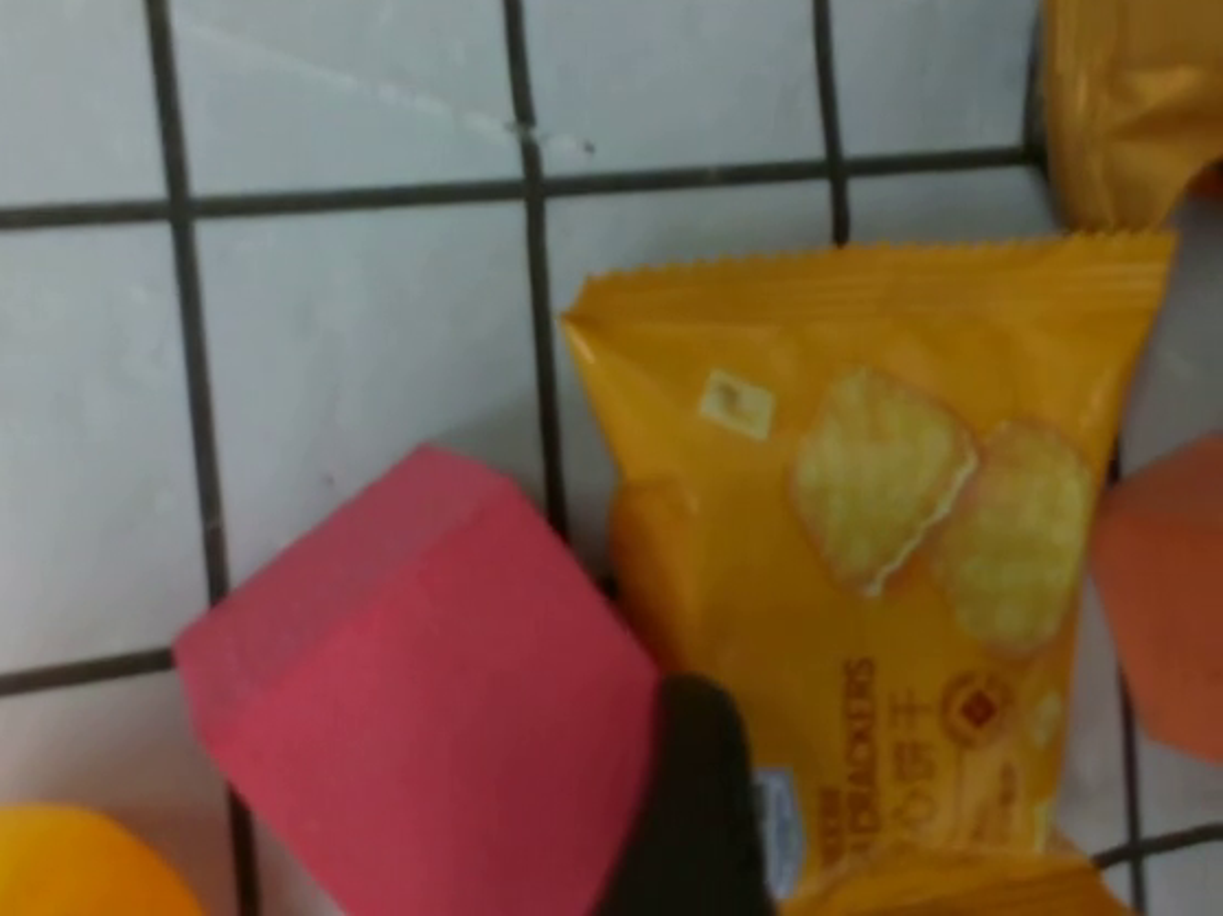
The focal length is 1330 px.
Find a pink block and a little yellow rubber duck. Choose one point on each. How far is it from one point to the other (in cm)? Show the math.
Pink block: at (421, 695), depth ≈ 11.6 cm
Little yellow rubber duck: at (12, 860), depth ≈ 11.7 cm
Gap in the image plane ≈ 3.9 cm
Depth gap = 11.7 - 11.6 = 0.1 cm
Distance = sqrt(gap in the image plane^2 + depth gap^2) = sqrt(3.9^2 + 0.1^2) = 3.9 cm
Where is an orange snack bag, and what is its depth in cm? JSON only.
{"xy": [860, 434], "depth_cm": 13.9}
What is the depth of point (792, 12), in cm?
16.7
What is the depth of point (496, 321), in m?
0.154
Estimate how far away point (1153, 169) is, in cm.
15.1
